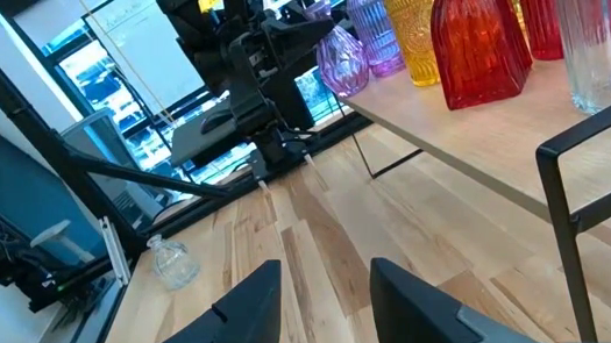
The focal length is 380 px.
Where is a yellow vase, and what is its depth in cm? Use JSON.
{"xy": [417, 30], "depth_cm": 33.8}
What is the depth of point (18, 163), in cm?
289.9
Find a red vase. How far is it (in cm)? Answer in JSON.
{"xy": [484, 59], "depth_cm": 26.3}
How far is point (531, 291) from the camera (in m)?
0.304
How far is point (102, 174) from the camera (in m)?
0.745
